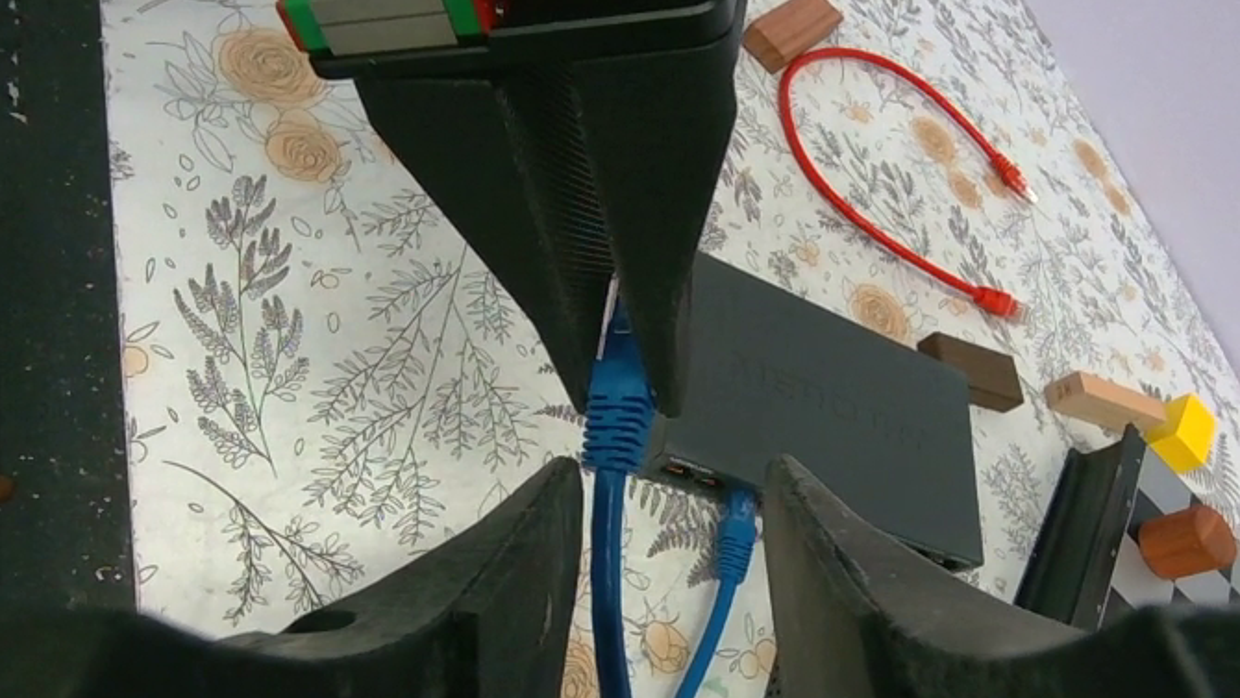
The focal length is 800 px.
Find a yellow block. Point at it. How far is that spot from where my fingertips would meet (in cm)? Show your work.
Where the fingertips would meet: pixel (669, 474), depth ≈ 14.9 cm
Yellow block: pixel (1181, 439), depth ≈ 47.5 cm
Forward = object depth - fingertip depth = 47.5 - 14.9 = 32.6 cm
Right of the fingertips ≈ 30.5 cm
Down from the fingertips ≈ 2.0 cm
Distance = √(forward² + right² + down²) = √(32.6² + 30.5² + 2.0²) = 44.7 cm
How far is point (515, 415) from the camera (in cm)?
29.4
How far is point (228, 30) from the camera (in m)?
0.307
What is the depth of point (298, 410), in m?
0.257
